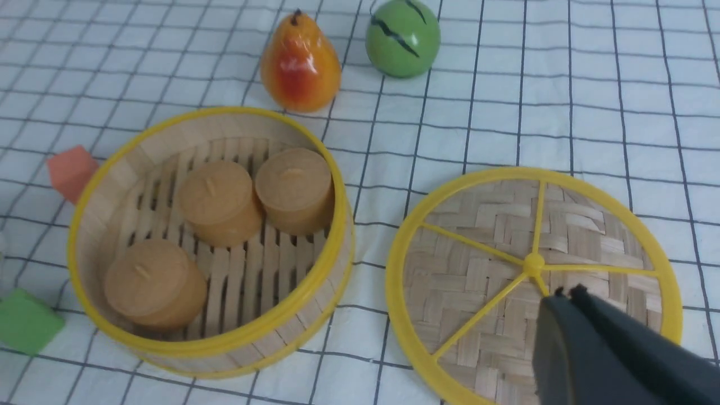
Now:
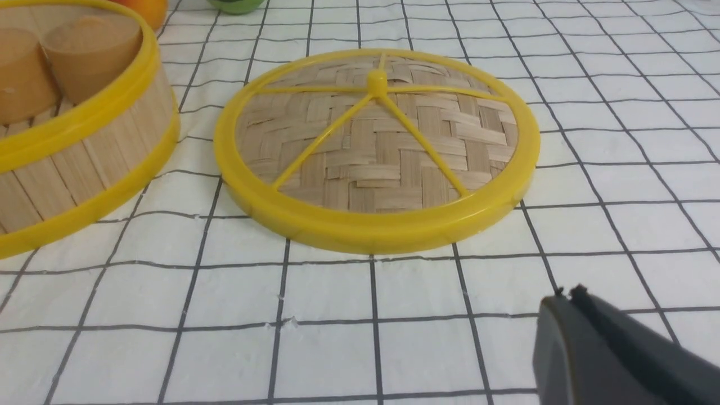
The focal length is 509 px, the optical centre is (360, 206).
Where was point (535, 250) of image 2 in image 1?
out of view
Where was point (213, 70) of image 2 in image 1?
[381, 169]
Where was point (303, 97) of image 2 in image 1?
[464, 251]
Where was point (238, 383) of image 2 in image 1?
out of view
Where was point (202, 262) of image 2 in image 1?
out of view
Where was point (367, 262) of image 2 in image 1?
out of view
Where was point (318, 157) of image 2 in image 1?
[473, 334]
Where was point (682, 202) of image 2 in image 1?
out of view
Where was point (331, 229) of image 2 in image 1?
out of view
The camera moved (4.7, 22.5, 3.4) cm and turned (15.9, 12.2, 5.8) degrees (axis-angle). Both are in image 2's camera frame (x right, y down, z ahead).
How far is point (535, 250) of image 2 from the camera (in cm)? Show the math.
In image 1: out of view, so can't triangulate
Depth ≈ 29.4 cm
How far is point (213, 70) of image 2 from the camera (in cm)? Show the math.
In image 1: (381, 169)
Lens distortion: small
Without the rotation = (381, 169) rotated by (-15.9, -12.2, -5.8) degrees = (274, 316)
Shift in y = 316 - 70 = 246 px
Pixels from centre = 316 - 206 = 110 px
Depth = (focal length * move down - pixels from centre * move ahead) / shift = (509 * 22.5 - 110 * 3.4) / 246 = (11452.5 - 374) / 246 = 11078.5 / 246 = 45.0 cm
